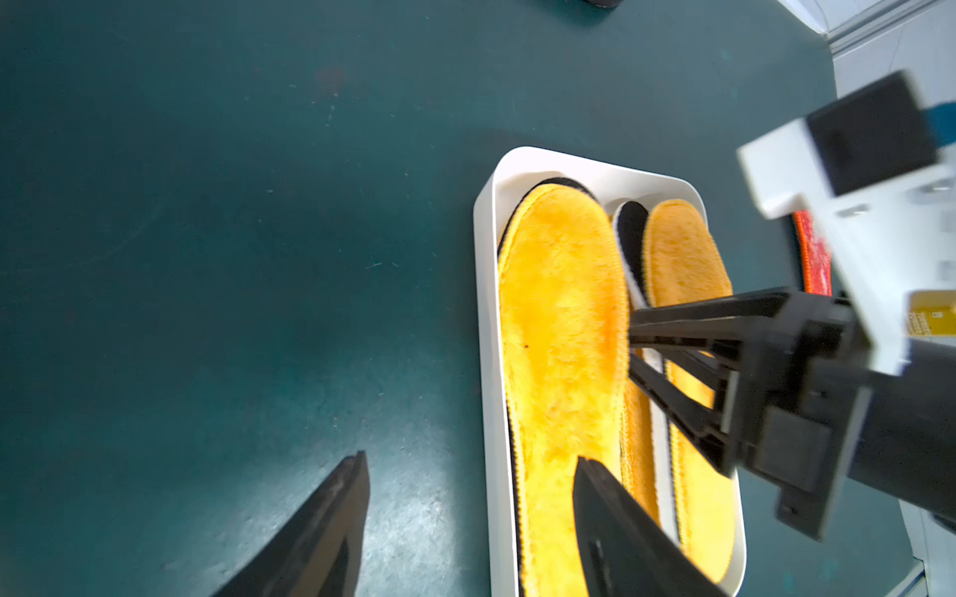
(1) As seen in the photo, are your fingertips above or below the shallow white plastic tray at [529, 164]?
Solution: Below.
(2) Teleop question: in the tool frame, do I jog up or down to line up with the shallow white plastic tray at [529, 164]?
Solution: Up.
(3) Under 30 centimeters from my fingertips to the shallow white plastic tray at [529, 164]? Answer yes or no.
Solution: Yes.
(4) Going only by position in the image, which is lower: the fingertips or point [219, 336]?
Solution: The fingertips.
